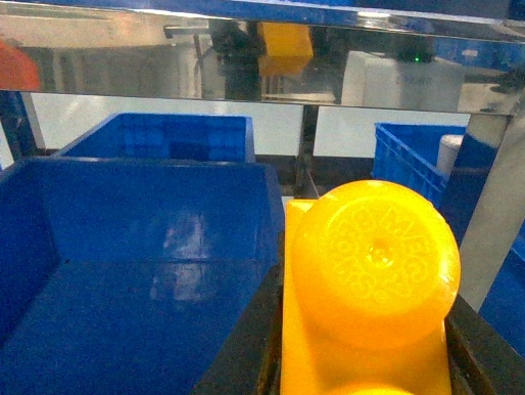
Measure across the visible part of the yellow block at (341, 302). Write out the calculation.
Physical size ~ 3.0 cm
Endpoints: (282, 300), (450, 307)
Apparent size = sqrt((450 - 282)**2 + (307 - 300)**2) = 168 px
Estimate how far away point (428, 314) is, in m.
0.067
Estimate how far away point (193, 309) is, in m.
0.569
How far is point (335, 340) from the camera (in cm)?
7.1
